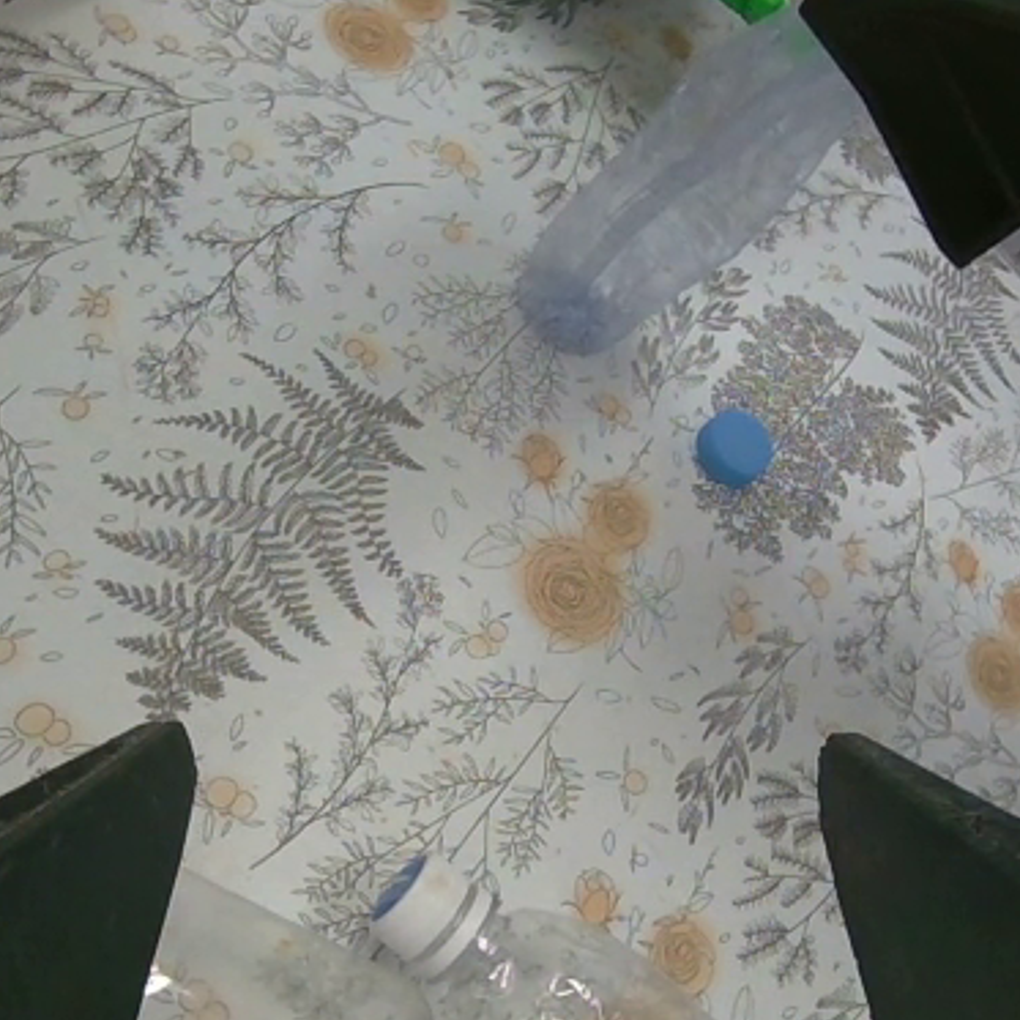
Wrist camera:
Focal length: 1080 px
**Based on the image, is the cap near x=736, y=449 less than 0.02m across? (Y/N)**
N.

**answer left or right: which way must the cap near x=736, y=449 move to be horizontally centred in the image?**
Left.

